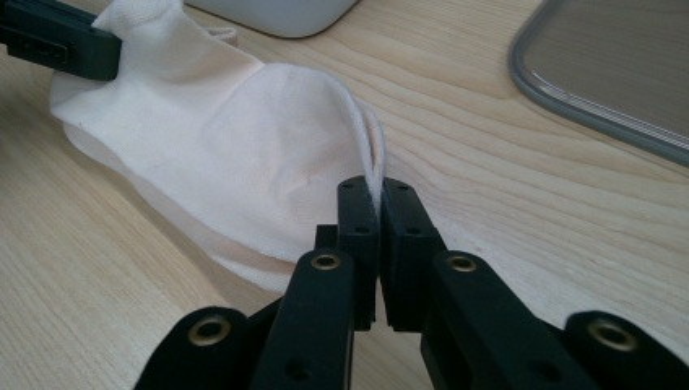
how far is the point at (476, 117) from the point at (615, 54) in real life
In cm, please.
About 8.1 cm.
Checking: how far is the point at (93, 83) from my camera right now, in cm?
17.2 cm or so.
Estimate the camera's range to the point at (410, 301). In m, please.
0.076 m or so.
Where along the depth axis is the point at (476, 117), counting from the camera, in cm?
16.8 cm from the camera.
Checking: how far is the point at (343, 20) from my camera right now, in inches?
The camera is 8.5 in from the point at (343, 20).
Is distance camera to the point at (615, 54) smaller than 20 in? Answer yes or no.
yes
